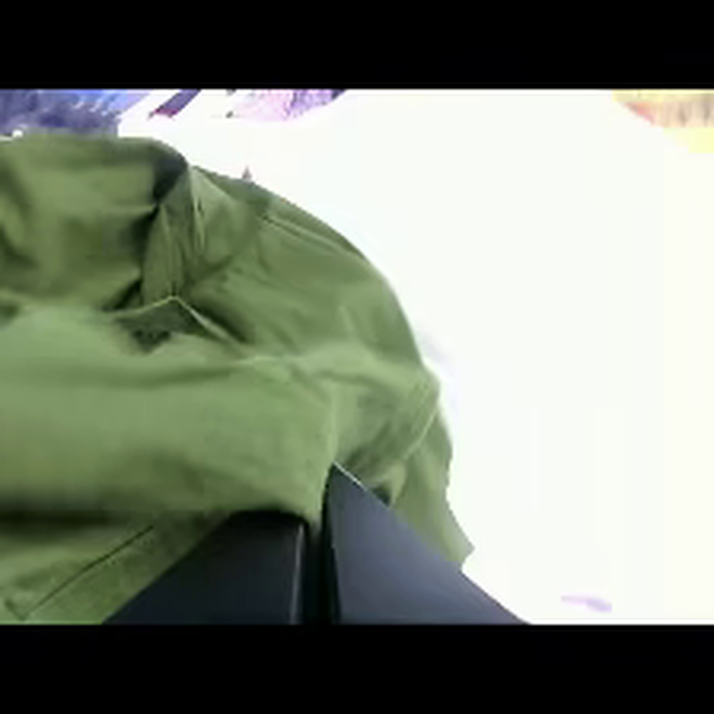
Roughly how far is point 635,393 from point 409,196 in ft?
0.795

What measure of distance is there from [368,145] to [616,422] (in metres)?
0.308

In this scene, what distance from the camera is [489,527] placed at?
21.66 inches

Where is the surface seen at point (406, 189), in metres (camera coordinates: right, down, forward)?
(0.081, -0.173, 0.615)

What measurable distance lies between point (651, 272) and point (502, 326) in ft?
0.434

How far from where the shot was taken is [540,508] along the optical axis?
0.555 metres

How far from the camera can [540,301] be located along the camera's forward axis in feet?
1.941

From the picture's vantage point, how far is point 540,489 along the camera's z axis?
1.834ft

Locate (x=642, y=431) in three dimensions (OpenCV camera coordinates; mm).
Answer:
(258, 29, 569)

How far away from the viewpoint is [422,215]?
0.608 m

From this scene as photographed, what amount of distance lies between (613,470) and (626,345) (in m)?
0.101

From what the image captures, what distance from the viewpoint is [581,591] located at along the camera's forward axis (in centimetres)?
54.2

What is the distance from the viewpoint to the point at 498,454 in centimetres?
56.2

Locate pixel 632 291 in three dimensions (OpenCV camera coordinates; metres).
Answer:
(0.261, -0.084, 0.593)

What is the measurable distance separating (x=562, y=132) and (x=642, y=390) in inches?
9.16

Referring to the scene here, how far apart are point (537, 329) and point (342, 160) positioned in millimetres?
216

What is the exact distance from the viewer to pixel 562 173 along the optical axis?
62.2 centimetres

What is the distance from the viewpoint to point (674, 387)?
0.576 meters
